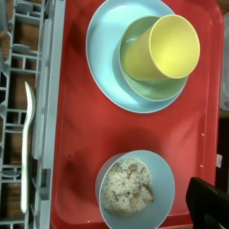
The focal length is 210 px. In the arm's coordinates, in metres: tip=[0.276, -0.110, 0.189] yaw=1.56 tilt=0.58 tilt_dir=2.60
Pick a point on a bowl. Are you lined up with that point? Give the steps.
Bowl: at (151, 92)
Where the gripper would land: (52, 154)
Error right in the image ≈ 0.155 m
Error up in the image ≈ 0.075 m
Image right, in the arm's axes = (cos(yaw), sin(yaw)) = (cos(1.56), sin(1.56)) = (0.011, 1.000)
Image up, in the arm's axes = (-sin(yaw), cos(yaw)) = (-1.000, 0.011)
Move = error right · image right + error up · image up = 0.155 · (0.011, 1.000) + 0.075 · (-1.000, 0.011) = (-0.073, 0.156) m
New position = tip + move = (0.276, -0.110) + (-0.073, 0.156) = (0.203, 0.046) m
Length of the move = √((-0.073)² + 0.156²) = 0.172 m
Lined up (within 0.02 m)? 0.172 ≥ 0.02, so no
